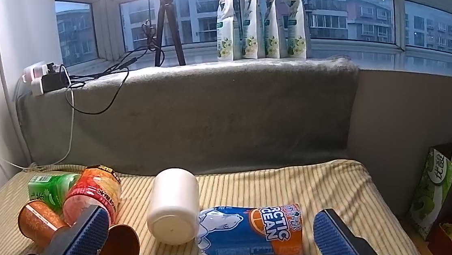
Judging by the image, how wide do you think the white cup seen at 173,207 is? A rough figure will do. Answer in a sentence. To grasp the white cup seen at 173,207, the gripper must open about 66 mm.
